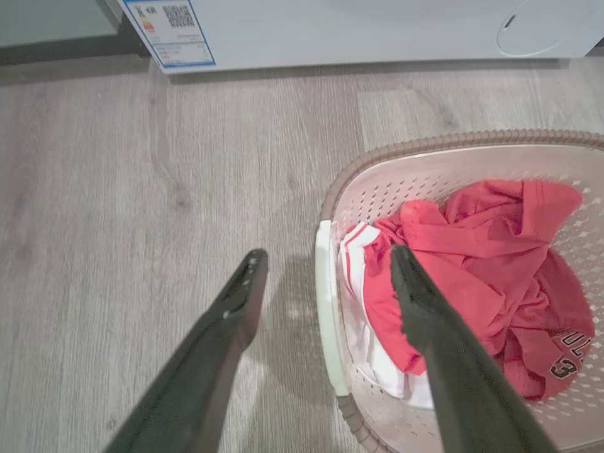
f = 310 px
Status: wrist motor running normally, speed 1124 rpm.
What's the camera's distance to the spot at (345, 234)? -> roughly 0.307m
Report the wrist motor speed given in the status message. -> 1124 rpm
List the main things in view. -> Laundry basket, red and white clothing, white appliance, floor, gripper fingers
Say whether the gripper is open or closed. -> The gripper is open.
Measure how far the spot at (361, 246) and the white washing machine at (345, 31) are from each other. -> roughly 0.254m
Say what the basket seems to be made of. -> The basket seems to be made of plastic.
